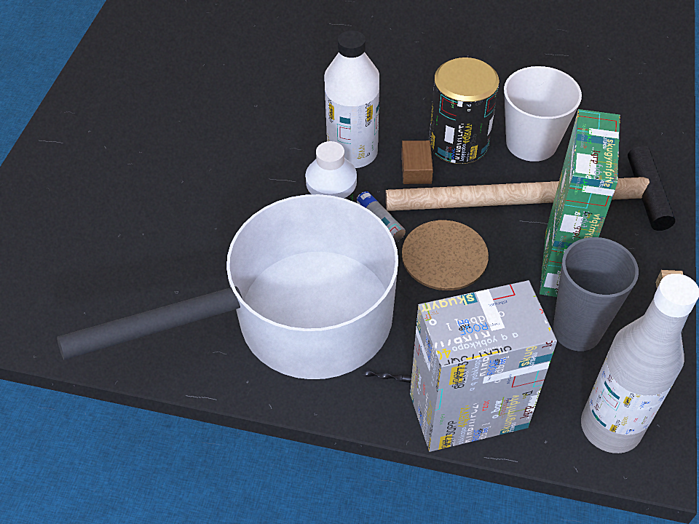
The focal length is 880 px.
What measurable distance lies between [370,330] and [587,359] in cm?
23.2

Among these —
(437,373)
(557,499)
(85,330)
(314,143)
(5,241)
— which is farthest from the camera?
(557,499)

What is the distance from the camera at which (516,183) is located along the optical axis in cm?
106.2

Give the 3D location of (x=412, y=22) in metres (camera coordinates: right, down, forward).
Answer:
(0.089, -0.338, 1.247)

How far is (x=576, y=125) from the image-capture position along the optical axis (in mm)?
857

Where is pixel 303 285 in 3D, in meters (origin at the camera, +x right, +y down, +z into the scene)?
(-0.050, 0.026, 0.969)

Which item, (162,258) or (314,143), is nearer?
(162,258)

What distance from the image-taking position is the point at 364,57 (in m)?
0.98

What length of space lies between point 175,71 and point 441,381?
65.0 cm

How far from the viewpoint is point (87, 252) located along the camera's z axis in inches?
39.55

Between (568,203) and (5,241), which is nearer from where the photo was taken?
(568,203)

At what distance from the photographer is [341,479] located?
1.74m

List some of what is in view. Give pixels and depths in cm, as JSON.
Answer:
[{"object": "pot", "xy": [290, 285], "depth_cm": 96.9}, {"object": "can", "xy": [462, 110], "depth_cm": 100.6}]

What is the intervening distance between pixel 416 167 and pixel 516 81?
0.16m

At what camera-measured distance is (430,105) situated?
1.14 meters

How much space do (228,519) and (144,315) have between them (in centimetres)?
97.8

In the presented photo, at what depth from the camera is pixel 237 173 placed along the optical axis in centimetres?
107.6

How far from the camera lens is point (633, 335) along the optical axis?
2.412ft
